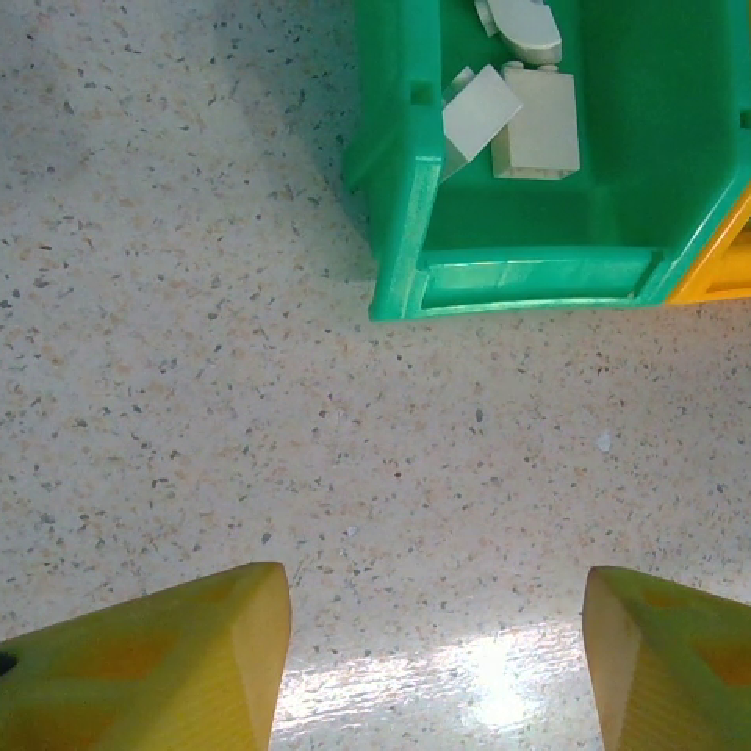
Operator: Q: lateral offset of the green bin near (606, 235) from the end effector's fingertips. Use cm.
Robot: Right by 7.1 cm
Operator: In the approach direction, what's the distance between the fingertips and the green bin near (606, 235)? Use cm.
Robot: 18.8 cm
